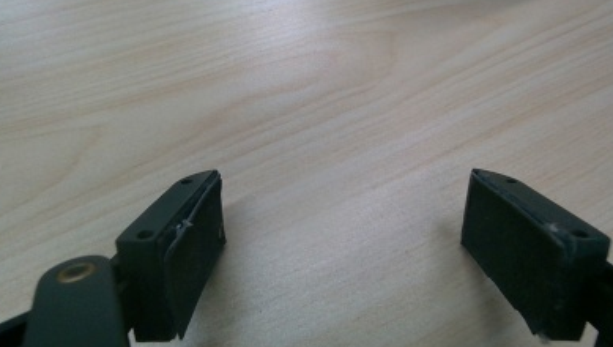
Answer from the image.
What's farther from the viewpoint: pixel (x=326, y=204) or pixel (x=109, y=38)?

That's pixel (x=109, y=38).

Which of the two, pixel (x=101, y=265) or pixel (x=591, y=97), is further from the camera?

My answer is pixel (x=591, y=97).

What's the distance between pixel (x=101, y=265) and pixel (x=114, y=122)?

8.2 centimeters or so.

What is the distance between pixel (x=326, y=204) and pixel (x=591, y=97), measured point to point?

It's about 12.1 centimeters.

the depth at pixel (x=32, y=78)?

I'd estimate 13.6 centimeters.

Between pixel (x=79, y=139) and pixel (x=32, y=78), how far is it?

Roughly 4.1 centimeters.

